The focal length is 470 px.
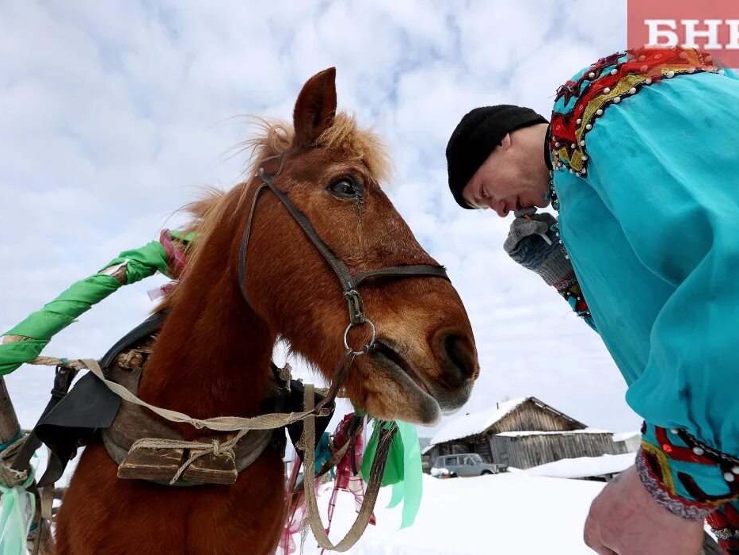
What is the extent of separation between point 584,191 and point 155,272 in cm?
259

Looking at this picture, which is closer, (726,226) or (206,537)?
(726,226)

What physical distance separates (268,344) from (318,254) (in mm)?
585

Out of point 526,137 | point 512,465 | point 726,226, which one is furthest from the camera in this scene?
point 512,465

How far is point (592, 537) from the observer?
3.11 ft

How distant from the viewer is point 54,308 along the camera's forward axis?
2437 mm

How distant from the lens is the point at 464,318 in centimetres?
173

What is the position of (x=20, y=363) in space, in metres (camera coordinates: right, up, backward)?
(-1.69, -0.42, -2.28)

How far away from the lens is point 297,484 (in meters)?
2.89

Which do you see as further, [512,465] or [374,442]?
[512,465]

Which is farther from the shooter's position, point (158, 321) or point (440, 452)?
point (440, 452)

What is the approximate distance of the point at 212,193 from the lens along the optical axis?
2873 mm

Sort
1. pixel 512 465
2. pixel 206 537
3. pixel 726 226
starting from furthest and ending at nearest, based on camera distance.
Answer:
pixel 512 465, pixel 206 537, pixel 726 226

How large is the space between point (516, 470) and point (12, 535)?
18062mm

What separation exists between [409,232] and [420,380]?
64 cm

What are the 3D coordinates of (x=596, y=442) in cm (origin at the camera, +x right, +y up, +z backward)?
(1198, -871, -2506)

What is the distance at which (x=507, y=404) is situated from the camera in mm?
27598

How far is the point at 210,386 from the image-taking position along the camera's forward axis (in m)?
2.05

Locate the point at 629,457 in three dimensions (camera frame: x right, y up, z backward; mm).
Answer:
(10683, -7382, -19552)

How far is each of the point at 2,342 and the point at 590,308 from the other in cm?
259

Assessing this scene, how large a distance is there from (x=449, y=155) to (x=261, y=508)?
1762 millimetres

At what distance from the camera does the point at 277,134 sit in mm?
2489

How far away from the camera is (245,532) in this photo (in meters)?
2.08
